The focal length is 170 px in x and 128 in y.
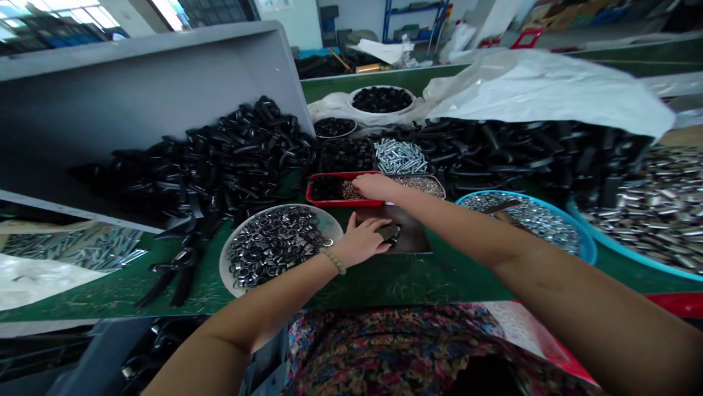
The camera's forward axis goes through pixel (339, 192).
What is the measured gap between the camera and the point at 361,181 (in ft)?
1.289

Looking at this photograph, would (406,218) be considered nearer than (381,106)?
Yes

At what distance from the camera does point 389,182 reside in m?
0.361

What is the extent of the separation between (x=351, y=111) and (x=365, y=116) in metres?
0.063

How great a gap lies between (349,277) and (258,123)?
59.8 cm

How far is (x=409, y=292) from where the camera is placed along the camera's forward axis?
12.49 inches

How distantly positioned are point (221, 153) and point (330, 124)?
1.352 feet

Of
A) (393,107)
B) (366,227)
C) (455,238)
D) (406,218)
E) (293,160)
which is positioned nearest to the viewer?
(455,238)

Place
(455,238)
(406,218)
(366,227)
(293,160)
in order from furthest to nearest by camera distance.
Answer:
(293,160) → (406,218) → (366,227) → (455,238)

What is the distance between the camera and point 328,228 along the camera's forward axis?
0.430 metres

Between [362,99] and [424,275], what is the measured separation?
832 mm

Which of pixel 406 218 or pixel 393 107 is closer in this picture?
pixel 406 218

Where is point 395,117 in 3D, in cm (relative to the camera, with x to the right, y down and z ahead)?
(20.0, -35.6, 60.0)

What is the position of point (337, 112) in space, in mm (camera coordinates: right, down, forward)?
(-9, -415, 654)

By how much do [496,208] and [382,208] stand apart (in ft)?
0.863

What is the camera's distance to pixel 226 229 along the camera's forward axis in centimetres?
44.4

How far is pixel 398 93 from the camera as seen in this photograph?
708 mm

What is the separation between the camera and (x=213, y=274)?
0.370 metres

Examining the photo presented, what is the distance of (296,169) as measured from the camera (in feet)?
1.902

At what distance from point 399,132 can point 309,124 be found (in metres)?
0.312

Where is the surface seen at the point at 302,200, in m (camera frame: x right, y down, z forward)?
(-0.109, 0.028, 0.486)

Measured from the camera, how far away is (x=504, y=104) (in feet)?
1.205

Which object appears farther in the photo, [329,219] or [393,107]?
[393,107]
